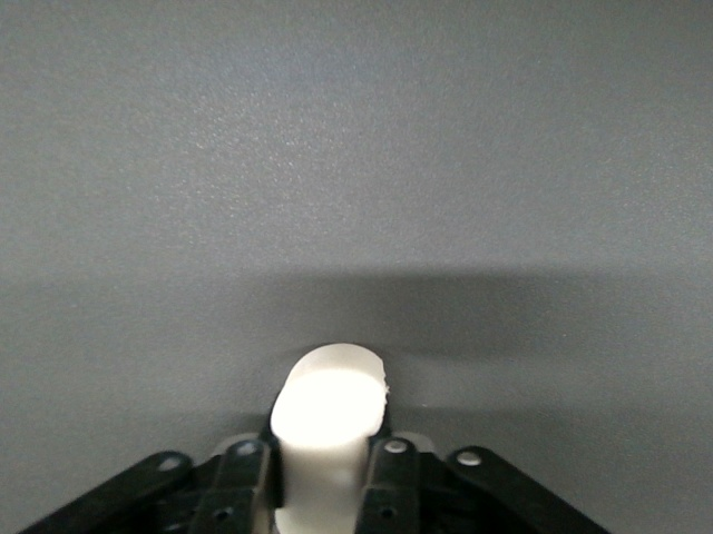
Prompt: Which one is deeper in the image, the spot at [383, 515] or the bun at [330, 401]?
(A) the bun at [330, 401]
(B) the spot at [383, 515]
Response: A

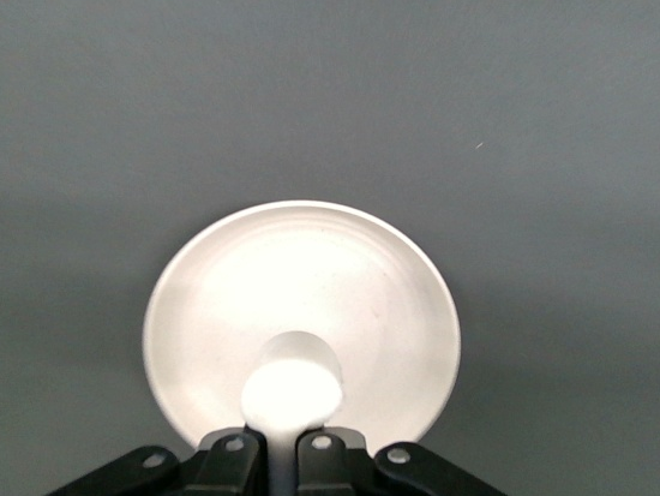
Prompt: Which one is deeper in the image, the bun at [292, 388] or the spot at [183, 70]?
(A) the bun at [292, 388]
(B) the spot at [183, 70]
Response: B

